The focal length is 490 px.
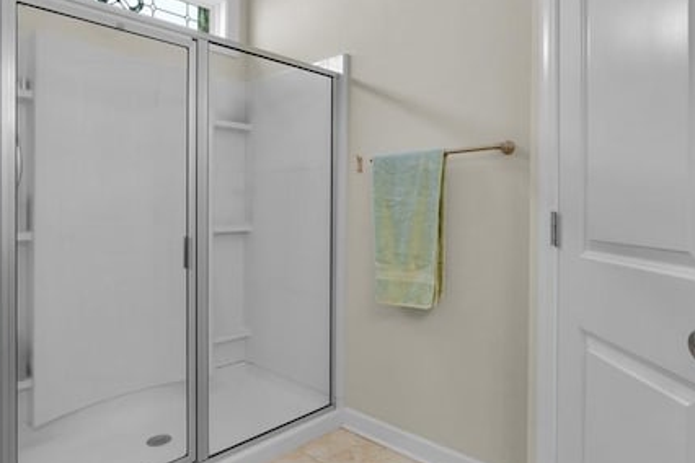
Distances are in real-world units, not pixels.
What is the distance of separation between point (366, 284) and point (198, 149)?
974 mm

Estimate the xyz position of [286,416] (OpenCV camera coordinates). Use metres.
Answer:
(-0.28, 0.84, 2.29)

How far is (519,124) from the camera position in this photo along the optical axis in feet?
5.82

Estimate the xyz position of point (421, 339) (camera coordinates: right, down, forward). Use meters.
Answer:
(0.32, 0.46, 2.13)

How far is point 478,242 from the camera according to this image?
1921mm

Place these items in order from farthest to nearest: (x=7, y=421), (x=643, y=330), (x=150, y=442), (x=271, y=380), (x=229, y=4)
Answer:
(x=229, y=4) > (x=271, y=380) > (x=150, y=442) > (x=7, y=421) > (x=643, y=330)

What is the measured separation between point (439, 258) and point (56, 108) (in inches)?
59.0

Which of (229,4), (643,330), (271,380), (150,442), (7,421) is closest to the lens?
(643,330)

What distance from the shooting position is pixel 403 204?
207cm

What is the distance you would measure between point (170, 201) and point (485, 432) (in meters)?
1.50

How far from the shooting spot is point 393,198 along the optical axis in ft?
6.90

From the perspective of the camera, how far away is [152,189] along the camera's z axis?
1.86m

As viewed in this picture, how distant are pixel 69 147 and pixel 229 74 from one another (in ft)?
2.24

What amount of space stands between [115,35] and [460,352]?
1761 millimetres

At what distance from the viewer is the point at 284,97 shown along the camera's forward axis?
2.22 metres

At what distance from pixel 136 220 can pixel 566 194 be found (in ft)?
4.89

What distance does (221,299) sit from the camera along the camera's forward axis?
210 centimetres

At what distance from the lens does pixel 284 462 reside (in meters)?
2.09

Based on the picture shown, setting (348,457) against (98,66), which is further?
(348,457)

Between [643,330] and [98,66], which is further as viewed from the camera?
[98,66]

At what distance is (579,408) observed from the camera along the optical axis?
47.4 inches

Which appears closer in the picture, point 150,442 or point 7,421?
point 7,421

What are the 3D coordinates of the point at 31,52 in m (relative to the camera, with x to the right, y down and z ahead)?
(-1.01, -0.57, 1.54)
